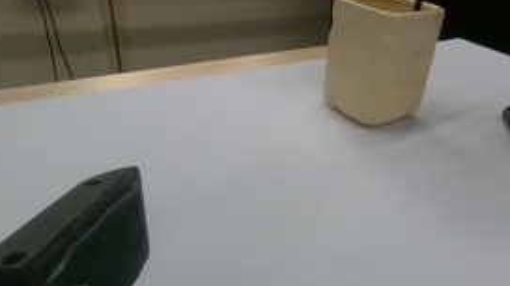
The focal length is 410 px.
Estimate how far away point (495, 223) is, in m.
0.283
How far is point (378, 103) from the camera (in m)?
0.371
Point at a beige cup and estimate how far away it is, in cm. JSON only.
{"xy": [382, 36], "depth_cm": 33.9}
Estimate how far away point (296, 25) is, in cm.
183.3
